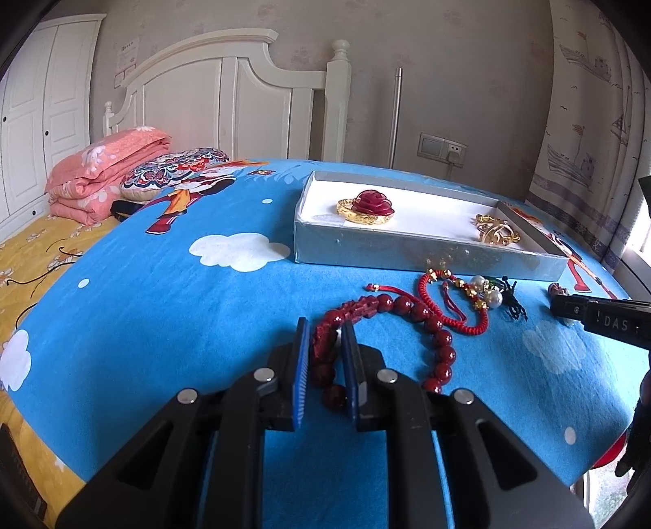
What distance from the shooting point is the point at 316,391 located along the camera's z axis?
0.103 metres

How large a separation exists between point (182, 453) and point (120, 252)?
0.733 feet

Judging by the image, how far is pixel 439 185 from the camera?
0.459m

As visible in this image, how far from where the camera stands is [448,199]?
12.46 inches

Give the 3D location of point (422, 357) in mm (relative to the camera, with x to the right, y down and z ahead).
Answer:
(52, 48, 121)

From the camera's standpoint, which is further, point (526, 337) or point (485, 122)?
point (485, 122)

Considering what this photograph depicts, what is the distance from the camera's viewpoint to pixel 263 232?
0.744 feet

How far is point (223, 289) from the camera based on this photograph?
0.157m

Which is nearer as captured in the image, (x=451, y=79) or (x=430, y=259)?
(x=430, y=259)

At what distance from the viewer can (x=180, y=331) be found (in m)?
0.123

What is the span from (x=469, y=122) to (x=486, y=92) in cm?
14.8

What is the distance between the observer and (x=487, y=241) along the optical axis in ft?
0.754

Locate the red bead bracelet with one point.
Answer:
(427, 321)

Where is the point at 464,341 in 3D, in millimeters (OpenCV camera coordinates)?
(84, 44, 130)

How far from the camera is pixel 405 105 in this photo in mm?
695

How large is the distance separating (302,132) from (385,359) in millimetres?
864

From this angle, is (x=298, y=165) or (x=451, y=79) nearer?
(x=298, y=165)

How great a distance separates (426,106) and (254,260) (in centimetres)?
83.4
